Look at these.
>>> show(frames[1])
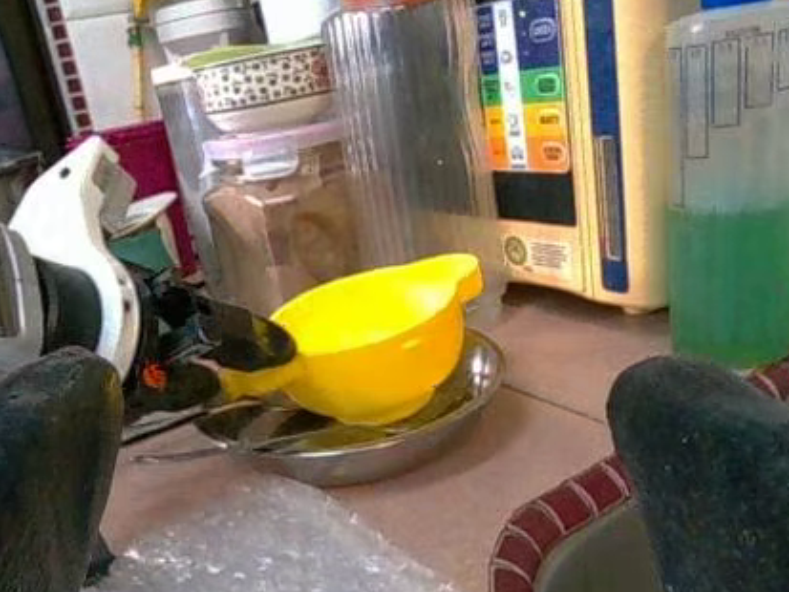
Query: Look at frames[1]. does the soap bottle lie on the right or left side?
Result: Right
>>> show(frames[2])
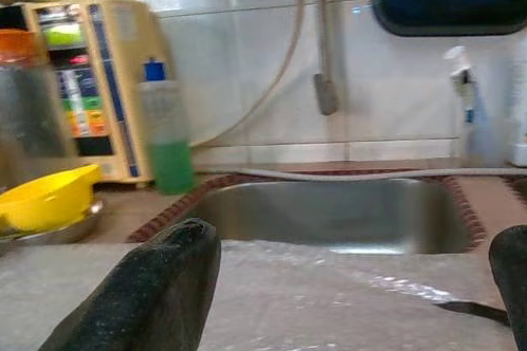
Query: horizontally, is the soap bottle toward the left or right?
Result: Left
